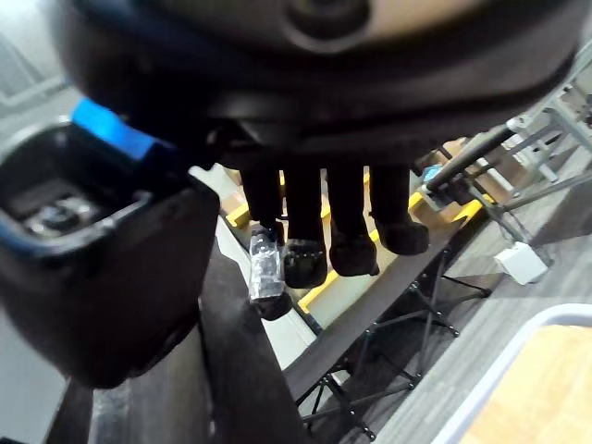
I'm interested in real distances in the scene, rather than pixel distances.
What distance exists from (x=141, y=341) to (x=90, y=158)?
3.9 centimetres

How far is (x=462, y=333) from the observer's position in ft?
4.469

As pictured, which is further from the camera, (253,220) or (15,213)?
(253,220)

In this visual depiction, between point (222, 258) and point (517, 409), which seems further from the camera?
point (517, 409)

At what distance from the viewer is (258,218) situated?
0.390 feet

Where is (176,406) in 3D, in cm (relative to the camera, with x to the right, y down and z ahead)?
(-3.1, 4.3, 6.7)

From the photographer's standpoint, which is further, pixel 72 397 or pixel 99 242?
pixel 72 397

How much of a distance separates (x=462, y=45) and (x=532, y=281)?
5.453 ft

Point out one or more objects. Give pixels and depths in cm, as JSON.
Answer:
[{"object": "blue strip", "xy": [105, 129], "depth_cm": 5.2}]

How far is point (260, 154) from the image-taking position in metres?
0.062

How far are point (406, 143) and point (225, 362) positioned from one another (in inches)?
2.83

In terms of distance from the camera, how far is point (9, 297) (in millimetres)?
43

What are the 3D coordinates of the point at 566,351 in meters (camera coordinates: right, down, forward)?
(0.268, 0.126, 0.279)

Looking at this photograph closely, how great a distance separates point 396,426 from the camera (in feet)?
3.916

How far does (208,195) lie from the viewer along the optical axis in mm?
61

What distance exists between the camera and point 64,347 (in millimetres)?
49

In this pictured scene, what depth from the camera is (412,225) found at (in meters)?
0.119

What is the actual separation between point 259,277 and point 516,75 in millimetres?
89
